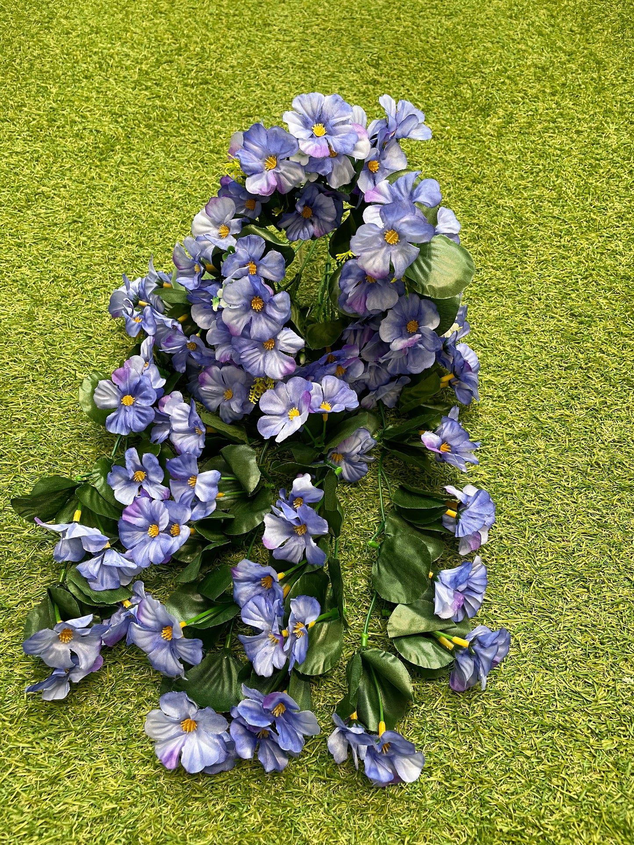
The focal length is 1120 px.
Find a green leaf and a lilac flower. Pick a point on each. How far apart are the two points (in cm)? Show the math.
Green leaf: at (401, 563), depth ≈ 98.5 cm
Lilac flower: at (187, 733), depth ≈ 90.8 cm
Difference across the image ≈ 22.0 cm
Depth difference = 98.5 - 90.8 = 7.7 cm
Distance = √(difference across the image² + depth difference²) = √(22.0² + 7.7²) = 23.3 cm
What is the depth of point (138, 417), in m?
1.017
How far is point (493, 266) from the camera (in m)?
1.213
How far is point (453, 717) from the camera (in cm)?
94.8
